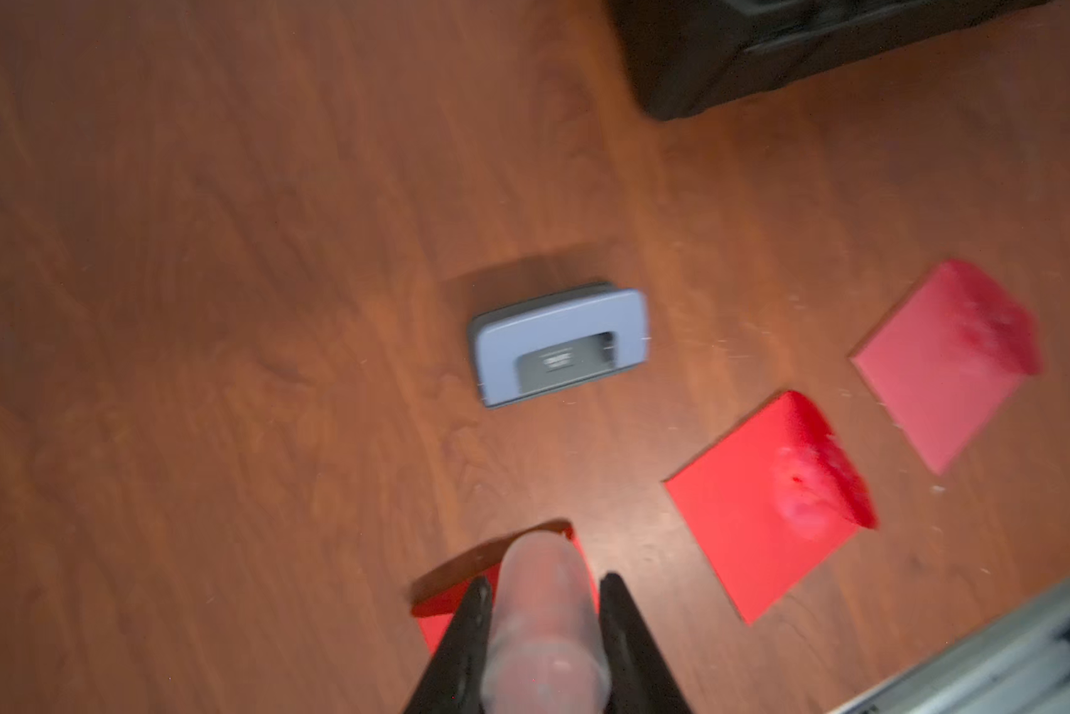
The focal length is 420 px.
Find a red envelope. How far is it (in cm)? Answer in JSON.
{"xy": [773, 500], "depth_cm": 30.8}
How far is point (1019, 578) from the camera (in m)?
0.343
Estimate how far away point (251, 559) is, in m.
0.260
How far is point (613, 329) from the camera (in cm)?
24.7
